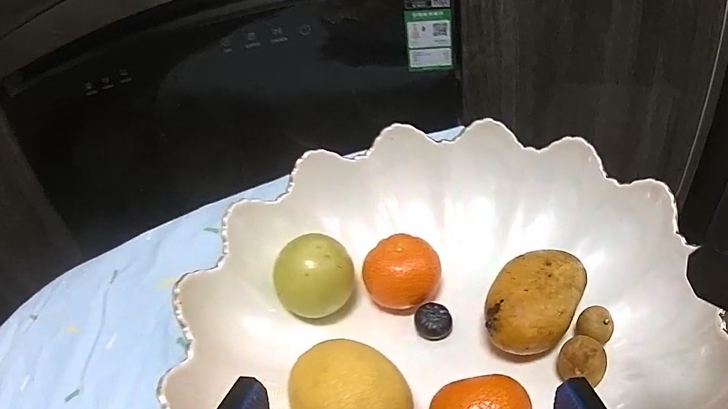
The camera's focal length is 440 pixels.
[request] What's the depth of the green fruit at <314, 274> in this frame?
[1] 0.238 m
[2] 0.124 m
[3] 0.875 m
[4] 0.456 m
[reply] 1
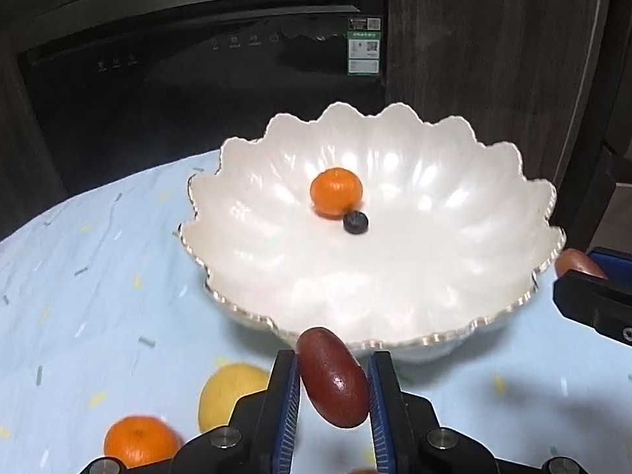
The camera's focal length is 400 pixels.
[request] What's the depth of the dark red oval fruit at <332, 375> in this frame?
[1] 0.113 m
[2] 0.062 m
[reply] 1
